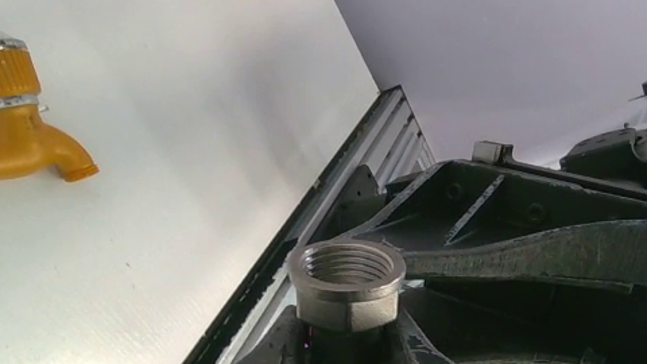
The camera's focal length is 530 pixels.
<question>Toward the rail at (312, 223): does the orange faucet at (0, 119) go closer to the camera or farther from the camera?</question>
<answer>farther</answer>
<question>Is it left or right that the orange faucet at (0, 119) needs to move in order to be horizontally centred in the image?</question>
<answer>right</answer>
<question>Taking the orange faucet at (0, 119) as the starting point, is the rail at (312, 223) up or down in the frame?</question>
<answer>down</answer>
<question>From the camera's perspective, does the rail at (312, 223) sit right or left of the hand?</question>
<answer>left</answer>
